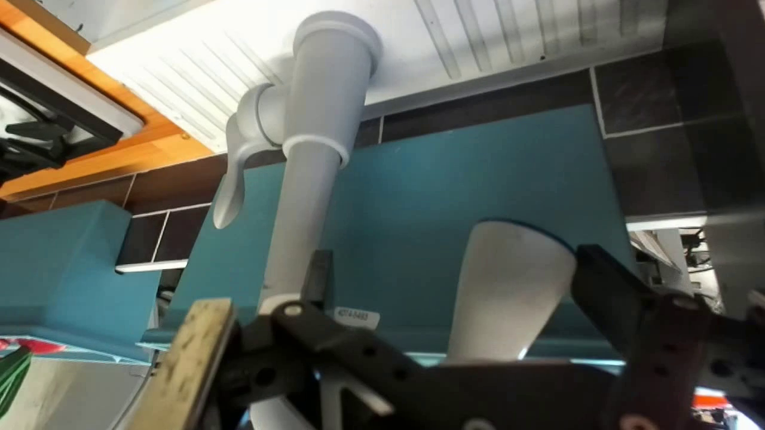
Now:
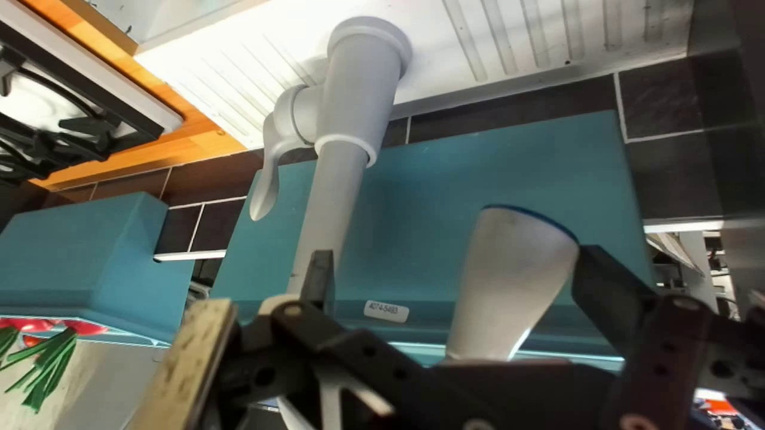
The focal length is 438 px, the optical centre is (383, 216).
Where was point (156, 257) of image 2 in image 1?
[119, 268]
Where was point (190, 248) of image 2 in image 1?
[154, 258]
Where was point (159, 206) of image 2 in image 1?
[122, 215]
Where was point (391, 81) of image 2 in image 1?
[361, 79]
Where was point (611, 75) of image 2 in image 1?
[586, 70]
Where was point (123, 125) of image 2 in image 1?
[77, 130]
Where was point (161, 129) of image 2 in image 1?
[120, 133]
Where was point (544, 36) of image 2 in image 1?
[518, 31]
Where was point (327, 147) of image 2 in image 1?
[297, 148]
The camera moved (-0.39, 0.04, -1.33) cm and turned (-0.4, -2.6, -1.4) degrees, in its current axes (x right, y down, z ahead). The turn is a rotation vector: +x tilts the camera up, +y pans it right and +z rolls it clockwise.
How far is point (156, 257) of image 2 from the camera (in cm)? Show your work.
Same point in image 1: (119, 268)
Lens distortion: small
Without the rotation = (119, 268) rotated by (0.4, 2.6, 1.4) degrees = (144, 258)
Shift in x = 144 - 156 = -12 px
Pixels from centre = 144 - 383 = -239 px
Depth = (focal length · move right - pixels from centre · move ahead) / shift = (438 · (-0.39) - (-239) · (-1.33)) / (-12) = (-170.82 - 317.87) / (-12) = -488.69 / (-12) = 40.7 cm
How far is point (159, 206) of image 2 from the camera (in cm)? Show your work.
Same point in image 1: (122, 215)
Lens distortion: small
Without the rotation = (122, 215) rotated by (0.4, 2.6, 1.4) degrees = (148, 206)
Shift in x = 148 - 159 = -11 px
Pixels from centre = 148 - 383 = -235 px
Depth = (focal length · move right - pixels from centre · move ahead) / shift = (438 · (-0.39) - (-235) · (-1.33)) / (-11) = (-170.82 - 312.55) / (-11) = -483.37 / (-11) = 43.9 cm
